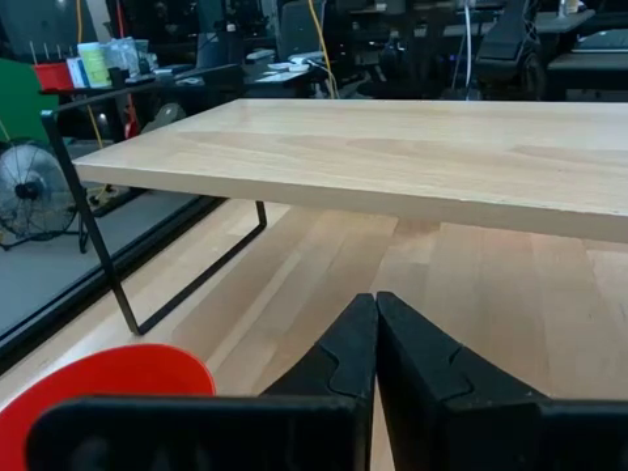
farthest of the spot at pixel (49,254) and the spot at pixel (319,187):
the spot at pixel (49,254)
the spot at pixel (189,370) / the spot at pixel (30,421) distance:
3 inches
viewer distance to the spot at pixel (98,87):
97 inches
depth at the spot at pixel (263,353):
13 inches
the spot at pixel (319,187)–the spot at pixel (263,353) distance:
7 inches
